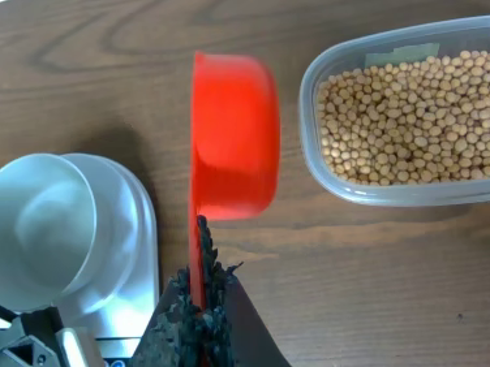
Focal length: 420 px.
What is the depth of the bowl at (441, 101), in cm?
27.9
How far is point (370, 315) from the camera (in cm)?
30.6
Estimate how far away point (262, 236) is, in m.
0.35
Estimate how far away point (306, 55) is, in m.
0.38
